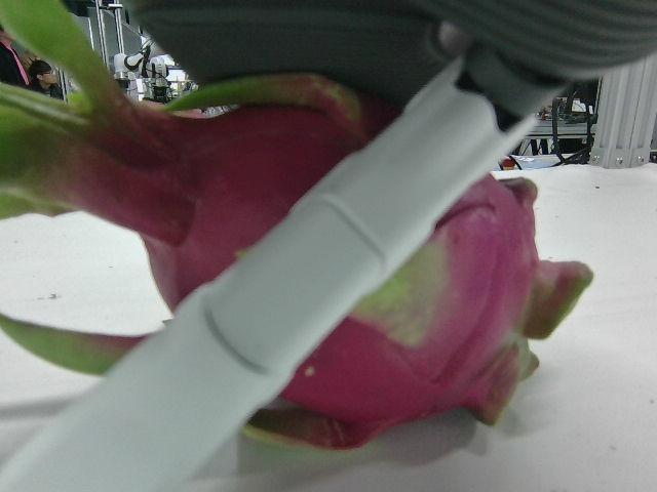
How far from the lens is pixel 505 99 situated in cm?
7.3

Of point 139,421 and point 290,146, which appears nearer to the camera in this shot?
point 139,421

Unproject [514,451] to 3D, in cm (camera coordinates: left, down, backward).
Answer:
(-5.4, 6.1, -13.8)

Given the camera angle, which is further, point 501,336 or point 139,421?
point 501,336

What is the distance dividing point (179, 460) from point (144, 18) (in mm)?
72

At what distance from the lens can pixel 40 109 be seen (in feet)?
0.294

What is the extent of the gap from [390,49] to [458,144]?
0.023m

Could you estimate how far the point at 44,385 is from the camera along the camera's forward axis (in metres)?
0.171

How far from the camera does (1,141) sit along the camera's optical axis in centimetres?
8.4

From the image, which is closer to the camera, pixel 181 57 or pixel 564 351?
pixel 181 57

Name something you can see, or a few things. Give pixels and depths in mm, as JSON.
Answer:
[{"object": "fruit", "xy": [431, 319], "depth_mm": 110}]

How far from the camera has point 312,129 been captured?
99 millimetres

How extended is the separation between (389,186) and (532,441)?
11.2 centimetres

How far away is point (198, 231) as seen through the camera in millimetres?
96

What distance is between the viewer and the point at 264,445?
0.140 meters

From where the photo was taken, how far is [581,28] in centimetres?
6.2

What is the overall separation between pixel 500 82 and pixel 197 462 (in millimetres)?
72

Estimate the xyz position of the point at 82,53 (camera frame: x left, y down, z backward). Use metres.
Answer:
(0.048, -0.037, -0.092)
